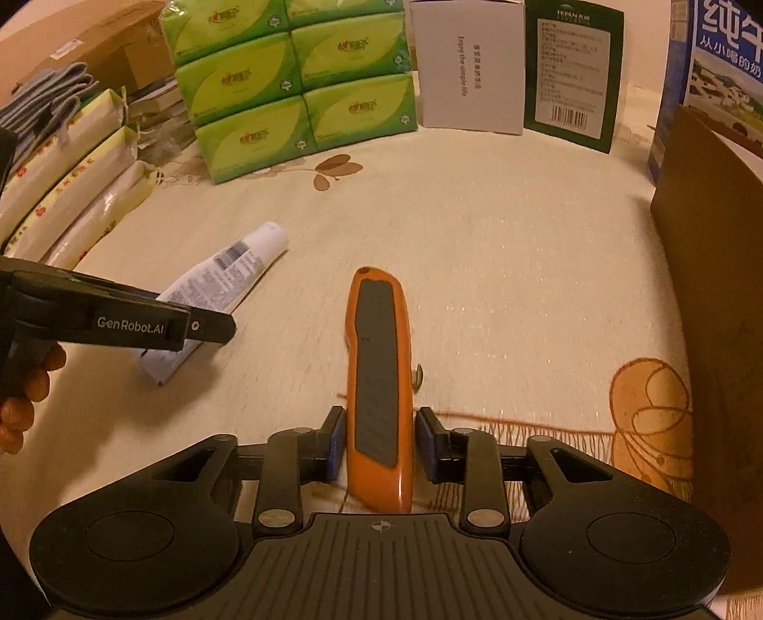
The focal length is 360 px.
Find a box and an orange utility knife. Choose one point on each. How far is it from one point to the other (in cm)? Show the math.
Box: at (470, 44), depth ≈ 30.7 cm
Orange utility knife: at (380, 386), depth ≈ 13.9 cm
Gap across the image ≈ 37.1 cm
Depth gap = 30.7 - 13.9 = 16.8 cm
Distance = √(gap across the image² + depth gap²) = √(37.1² + 16.8²) = 40.7 cm
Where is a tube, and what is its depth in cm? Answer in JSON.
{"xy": [221, 281], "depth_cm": 21.6}
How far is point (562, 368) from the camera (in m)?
0.174
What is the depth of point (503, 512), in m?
0.060
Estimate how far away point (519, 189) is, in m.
0.294
